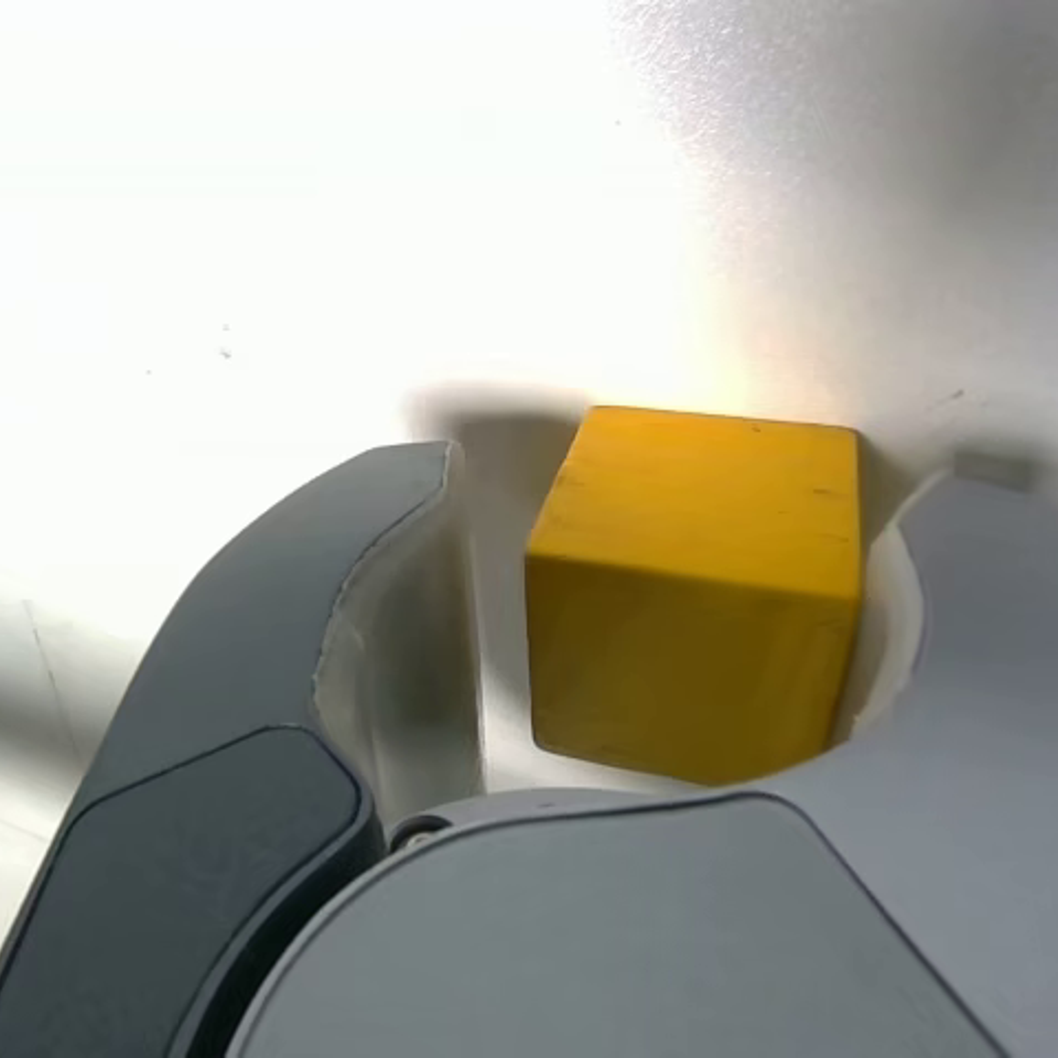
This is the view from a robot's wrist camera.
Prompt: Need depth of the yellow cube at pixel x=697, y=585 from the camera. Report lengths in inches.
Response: 4.0 inches

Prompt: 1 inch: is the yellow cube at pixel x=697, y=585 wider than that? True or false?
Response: true

